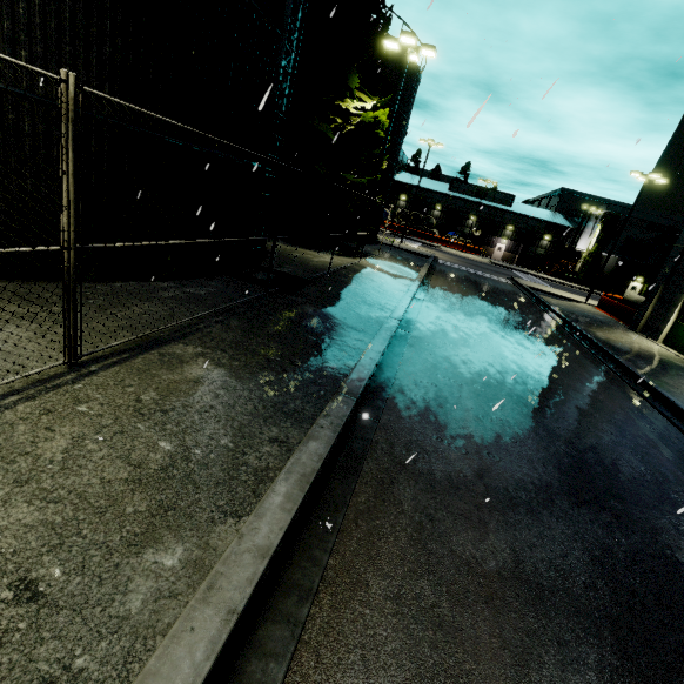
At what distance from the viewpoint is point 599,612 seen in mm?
3398

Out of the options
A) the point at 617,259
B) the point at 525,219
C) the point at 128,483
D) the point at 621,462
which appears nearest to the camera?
the point at 128,483

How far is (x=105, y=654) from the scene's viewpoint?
2440 mm

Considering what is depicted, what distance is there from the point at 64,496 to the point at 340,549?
2400 mm

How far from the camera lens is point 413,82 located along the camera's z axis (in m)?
26.4

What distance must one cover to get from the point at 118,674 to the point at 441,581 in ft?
8.15

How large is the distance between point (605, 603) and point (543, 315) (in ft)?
60.0

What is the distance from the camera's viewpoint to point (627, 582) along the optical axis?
3822mm

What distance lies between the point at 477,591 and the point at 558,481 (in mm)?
2746

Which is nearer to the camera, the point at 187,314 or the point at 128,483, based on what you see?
the point at 128,483

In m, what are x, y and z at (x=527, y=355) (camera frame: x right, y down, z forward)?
(5.60, 0.41, 11.22)

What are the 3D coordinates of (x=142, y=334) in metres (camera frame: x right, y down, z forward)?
(-3.02, -0.11, 5.79)

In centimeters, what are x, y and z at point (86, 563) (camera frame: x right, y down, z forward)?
(-194, 168, 288)

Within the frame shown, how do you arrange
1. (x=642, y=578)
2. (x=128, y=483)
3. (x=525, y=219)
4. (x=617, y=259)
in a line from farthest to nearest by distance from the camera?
1. (x=525, y=219)
2. (x=617, y=259)
3. (x=642, y=578)
4. (x=128, y=483)

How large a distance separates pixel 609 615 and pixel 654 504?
9.24 feet

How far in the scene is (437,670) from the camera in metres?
2.63

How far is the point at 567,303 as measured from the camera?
1109 inches

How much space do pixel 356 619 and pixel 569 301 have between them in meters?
34.7

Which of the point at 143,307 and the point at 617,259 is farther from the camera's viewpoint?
the point at 617,259

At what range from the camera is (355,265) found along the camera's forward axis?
1822 cm

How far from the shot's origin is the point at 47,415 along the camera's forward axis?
3925 millimetres

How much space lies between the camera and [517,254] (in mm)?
62562

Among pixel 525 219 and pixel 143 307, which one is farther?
pixel 525 219
